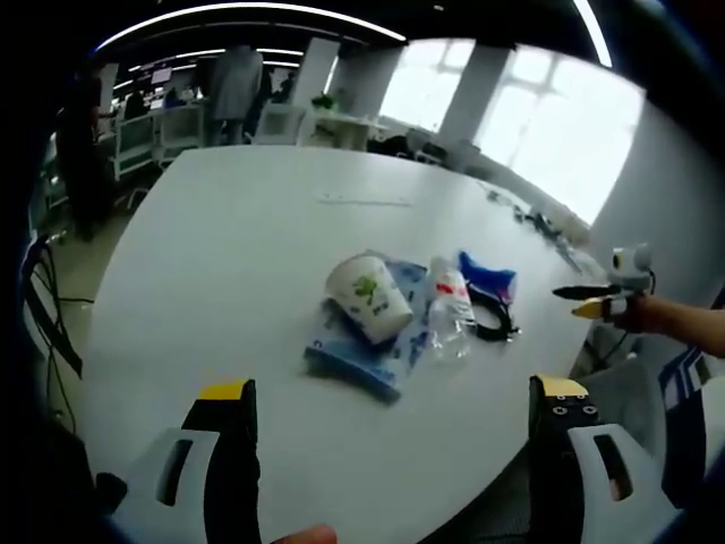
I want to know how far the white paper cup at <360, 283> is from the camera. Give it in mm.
239
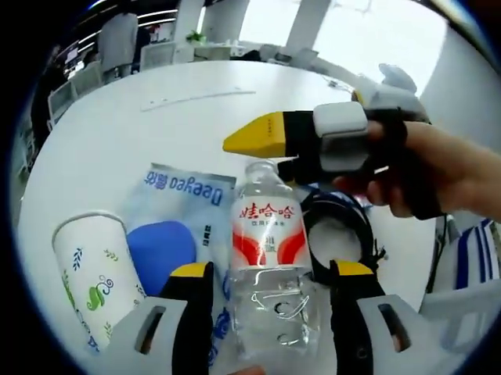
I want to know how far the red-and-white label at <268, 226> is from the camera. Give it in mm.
95
